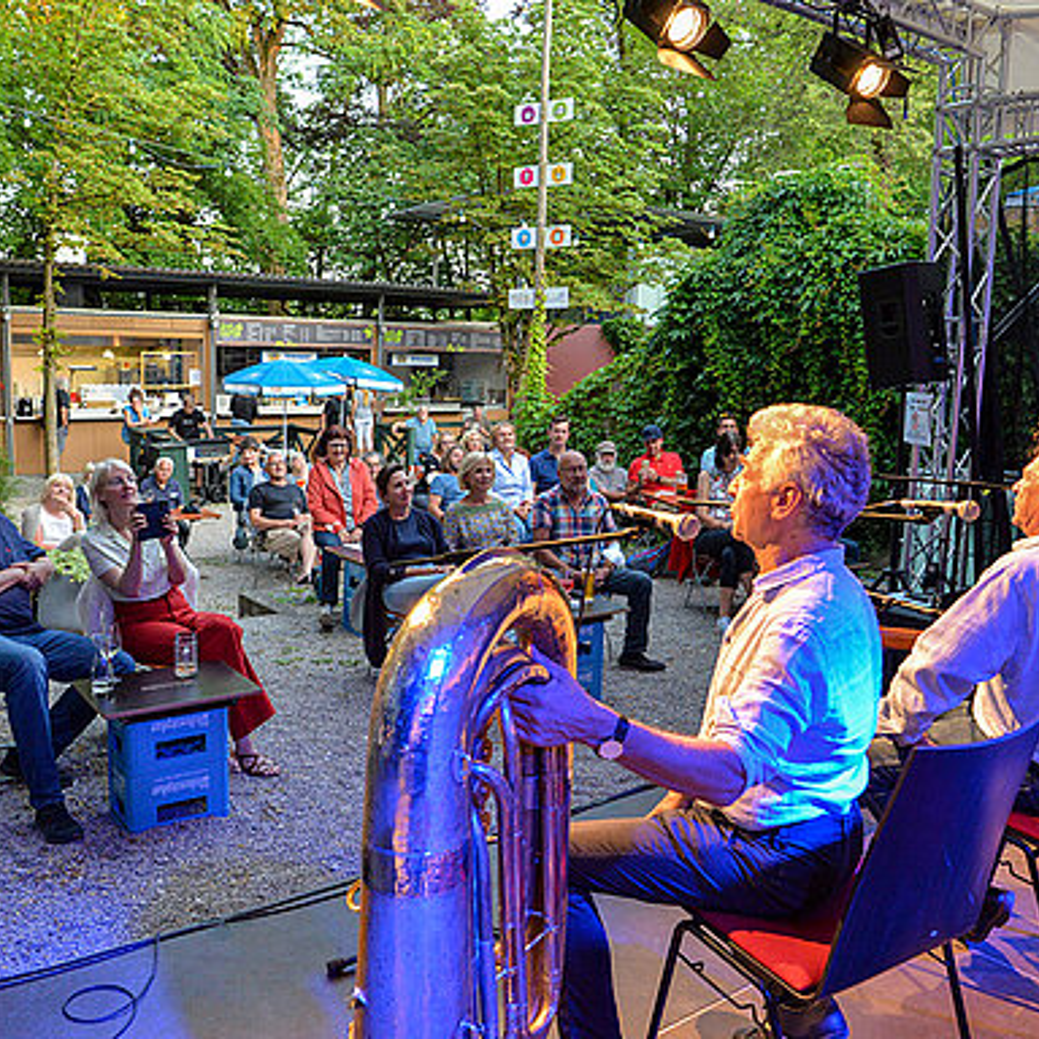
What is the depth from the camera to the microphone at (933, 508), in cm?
364.0
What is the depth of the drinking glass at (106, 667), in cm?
408.2
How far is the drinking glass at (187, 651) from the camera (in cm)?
416.8
